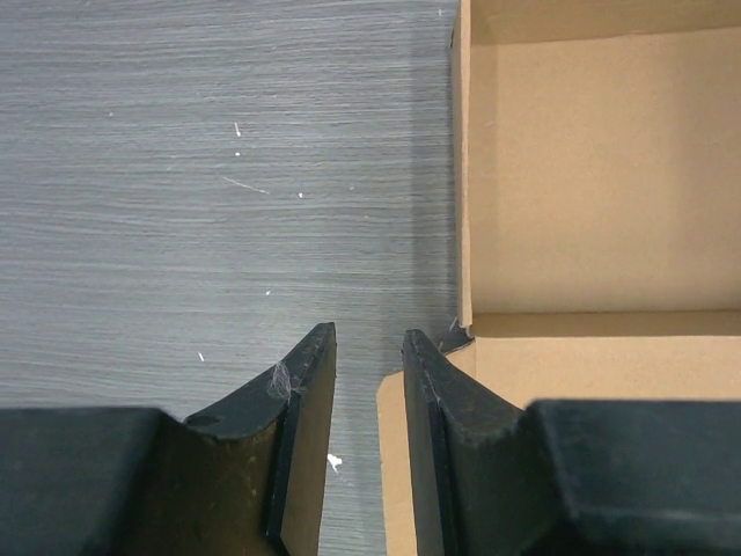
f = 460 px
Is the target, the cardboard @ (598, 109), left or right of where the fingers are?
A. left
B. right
B.
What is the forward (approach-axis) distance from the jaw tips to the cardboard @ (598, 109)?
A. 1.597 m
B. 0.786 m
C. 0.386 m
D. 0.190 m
D.
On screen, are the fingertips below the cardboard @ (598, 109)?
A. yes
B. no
A.
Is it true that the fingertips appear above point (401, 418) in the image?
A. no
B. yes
B.
